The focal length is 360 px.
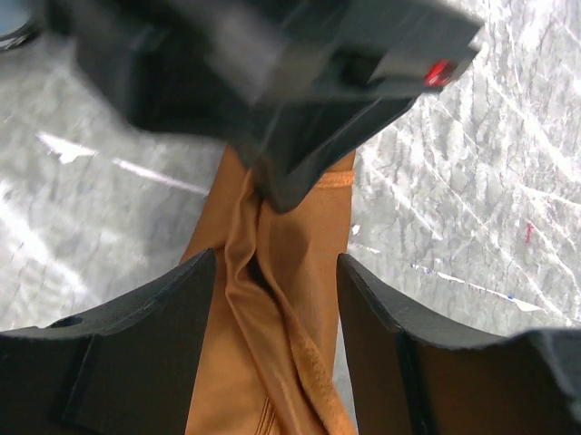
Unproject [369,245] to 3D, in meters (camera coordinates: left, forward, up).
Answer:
(-0.049, 0.217, -0.015)

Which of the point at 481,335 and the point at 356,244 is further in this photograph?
the point at 356,244

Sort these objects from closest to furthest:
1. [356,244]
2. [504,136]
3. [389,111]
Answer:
[389,111] < [356,244] < [504,136]

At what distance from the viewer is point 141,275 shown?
0.186 metres

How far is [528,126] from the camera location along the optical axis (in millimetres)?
245

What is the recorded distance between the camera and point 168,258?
0.621 ft

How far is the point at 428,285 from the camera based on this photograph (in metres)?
0.227

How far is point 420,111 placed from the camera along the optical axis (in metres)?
0.224

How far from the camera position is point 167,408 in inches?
3.80

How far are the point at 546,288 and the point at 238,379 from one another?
22.2 cm

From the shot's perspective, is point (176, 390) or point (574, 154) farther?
point (574, 154)

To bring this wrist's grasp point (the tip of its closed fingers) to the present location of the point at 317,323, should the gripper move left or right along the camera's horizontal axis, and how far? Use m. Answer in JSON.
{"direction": "right", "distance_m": 0.021}

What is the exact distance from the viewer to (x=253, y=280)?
18.1cm

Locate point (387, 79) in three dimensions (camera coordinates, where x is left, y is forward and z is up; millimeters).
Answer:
(-22, 81, 32)

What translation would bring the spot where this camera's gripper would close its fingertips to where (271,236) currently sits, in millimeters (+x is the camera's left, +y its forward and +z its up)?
(3, 33, 9)

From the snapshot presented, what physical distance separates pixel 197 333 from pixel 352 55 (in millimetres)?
100

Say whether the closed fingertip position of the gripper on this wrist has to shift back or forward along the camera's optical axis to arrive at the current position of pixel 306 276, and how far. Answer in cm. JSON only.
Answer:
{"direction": "forward", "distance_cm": 4.0}

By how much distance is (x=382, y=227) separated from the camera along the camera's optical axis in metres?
0.219

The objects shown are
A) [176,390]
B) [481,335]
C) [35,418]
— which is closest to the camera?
[35,418]

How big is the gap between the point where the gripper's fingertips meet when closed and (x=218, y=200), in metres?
0.055

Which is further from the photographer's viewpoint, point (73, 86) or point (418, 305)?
point (73, 86)

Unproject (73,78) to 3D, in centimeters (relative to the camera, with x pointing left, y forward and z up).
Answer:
(10.9, 17.7, 7.2)

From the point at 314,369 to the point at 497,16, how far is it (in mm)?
255

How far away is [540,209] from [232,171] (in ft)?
0.711

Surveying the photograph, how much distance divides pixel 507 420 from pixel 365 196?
0.182 meters

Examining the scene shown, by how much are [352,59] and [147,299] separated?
7.7 centimetres

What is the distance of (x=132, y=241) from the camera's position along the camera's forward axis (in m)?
0.185
